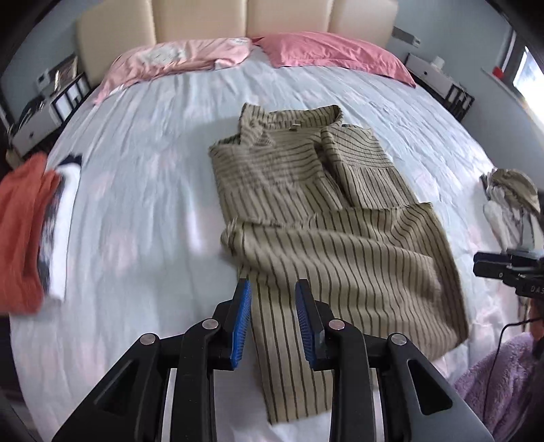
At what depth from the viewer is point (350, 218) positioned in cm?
26.6

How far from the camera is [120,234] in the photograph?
0.257m

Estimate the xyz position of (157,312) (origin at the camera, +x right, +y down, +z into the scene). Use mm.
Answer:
(-139, 103, 214)

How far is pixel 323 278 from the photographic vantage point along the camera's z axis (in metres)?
0.221

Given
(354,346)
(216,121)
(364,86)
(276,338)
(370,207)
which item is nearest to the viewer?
(354,346)

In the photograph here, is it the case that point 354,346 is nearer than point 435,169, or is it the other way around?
point 354,346

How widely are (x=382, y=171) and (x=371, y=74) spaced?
699mm

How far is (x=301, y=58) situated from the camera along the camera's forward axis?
2.030 ft

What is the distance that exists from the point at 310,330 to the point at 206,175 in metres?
0.300

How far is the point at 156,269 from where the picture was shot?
0.240 metres

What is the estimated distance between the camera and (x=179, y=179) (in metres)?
0.314

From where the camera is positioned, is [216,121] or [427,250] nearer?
[427,250]

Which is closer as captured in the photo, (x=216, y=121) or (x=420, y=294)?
(x=420, y=294)

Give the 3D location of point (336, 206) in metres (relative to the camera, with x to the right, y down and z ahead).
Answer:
(0.090, -0.030, 0.280)

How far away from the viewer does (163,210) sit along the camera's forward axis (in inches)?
11.20

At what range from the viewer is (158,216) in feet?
0.913

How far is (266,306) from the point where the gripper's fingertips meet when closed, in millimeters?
95

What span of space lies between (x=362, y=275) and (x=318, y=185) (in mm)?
144

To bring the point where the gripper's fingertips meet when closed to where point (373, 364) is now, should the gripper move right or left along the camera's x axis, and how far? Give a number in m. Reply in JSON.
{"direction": "right", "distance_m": 0.038}

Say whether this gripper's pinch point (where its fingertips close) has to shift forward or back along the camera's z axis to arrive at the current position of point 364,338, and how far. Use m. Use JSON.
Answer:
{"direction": "back", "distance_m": 0.065}

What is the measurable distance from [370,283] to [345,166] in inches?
7.08

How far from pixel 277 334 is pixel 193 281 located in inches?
4.69

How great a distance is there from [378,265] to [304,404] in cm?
18.4

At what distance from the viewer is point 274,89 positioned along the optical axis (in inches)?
19.06

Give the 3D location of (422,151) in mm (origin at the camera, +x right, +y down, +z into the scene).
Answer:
(386, -195, 406)

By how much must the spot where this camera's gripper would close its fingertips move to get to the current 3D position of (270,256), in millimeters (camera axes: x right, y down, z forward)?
(-1, -4, 100)

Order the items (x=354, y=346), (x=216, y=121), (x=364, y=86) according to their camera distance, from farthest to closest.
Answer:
(x=364, y=86), (x=216, y=121), (x=354, y=346)
